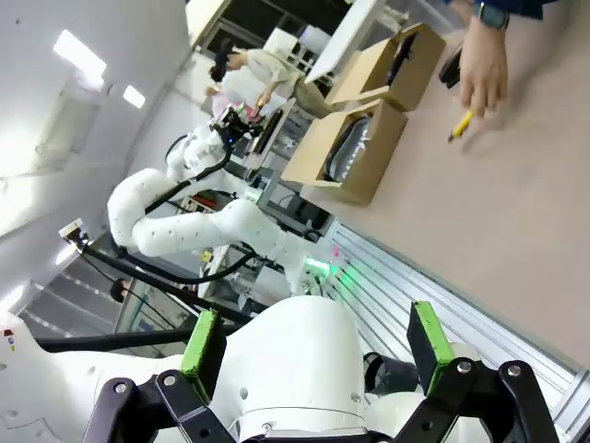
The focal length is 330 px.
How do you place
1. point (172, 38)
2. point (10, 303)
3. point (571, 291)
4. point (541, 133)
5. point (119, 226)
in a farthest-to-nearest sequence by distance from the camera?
point (172, 38)
point (10, 303)
point (119, 226)
point (541, 133)
point (571, 291)

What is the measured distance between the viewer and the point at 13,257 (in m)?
2.407

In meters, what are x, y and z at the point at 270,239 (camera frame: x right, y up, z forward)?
(-0.074, -0.030, 1.016)

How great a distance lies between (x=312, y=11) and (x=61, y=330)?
6449 millimetres

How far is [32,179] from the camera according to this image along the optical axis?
2325 mm

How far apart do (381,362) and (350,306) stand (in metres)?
0.321

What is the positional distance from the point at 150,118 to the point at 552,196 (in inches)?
250.12

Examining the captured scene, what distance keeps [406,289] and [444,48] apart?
620 millimetres

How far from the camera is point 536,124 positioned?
39.6 cm

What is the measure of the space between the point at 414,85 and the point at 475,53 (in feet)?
1.089

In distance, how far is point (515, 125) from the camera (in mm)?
435

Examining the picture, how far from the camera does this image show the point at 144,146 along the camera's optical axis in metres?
5.758

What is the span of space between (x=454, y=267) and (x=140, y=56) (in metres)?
4.362

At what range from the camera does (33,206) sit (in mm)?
2535

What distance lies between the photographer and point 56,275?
12.876ft

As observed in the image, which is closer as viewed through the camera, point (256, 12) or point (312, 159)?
point (312, 159)

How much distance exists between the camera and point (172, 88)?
5.480m

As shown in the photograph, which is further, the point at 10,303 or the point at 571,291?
the point at 10,303

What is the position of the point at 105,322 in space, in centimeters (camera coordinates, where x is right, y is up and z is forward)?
(-264.6, -129.7, 405.5)

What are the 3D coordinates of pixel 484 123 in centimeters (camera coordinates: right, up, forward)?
(33.5, 18.8, 50.8)

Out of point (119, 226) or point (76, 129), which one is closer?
point (119, 226)

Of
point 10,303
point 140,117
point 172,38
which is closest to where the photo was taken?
point 10,303

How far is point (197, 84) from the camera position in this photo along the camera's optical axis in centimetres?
556.8
